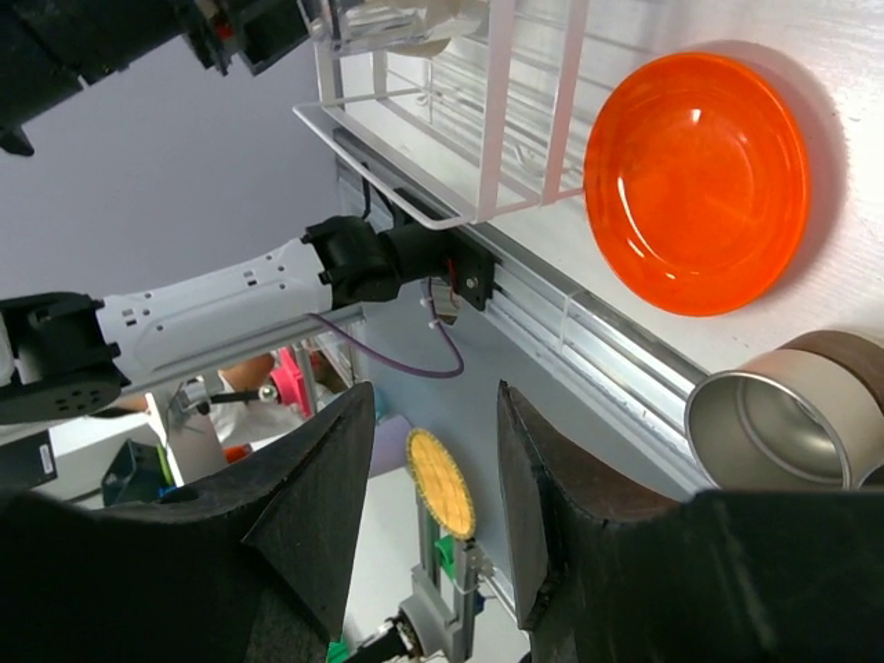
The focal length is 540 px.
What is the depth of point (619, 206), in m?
0.367
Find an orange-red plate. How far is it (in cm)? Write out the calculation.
Location: (698, 171)
Opposite edges: (697, 53), (697, 315)
Apparent size = 315 - 53 = 262 px
Physical size: about 14.7 cm
Depth = focal length * physical size / apparent size = 540 * 14.7 / 262 = 30.3 cm
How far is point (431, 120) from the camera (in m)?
0.557
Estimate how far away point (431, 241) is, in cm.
58.5
